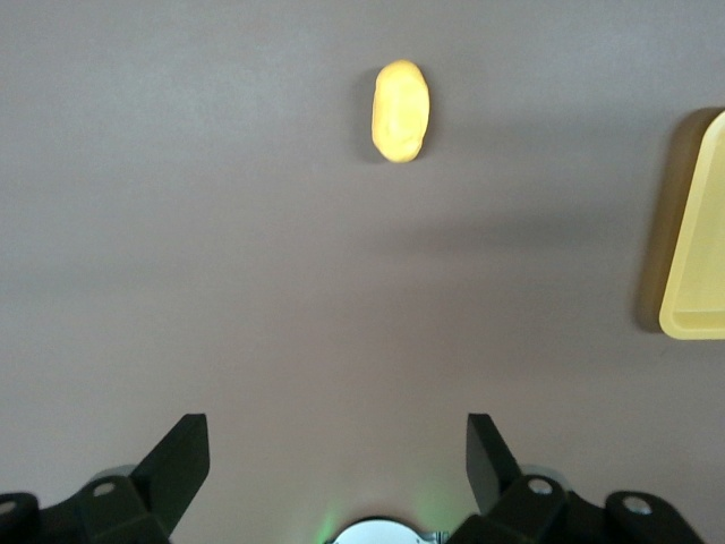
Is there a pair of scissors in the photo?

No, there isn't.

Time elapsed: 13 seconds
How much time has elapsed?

13 seconds

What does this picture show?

A robot gripper's two black fingers are over a plain grey surface with an oblong yellow object and part of a pale yellow tray.

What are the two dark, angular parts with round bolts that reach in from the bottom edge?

The gripper's fingers

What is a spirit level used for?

A spirit level is used to check whether a surface is perfectly horizontal or vertical.

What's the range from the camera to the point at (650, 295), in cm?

51.4

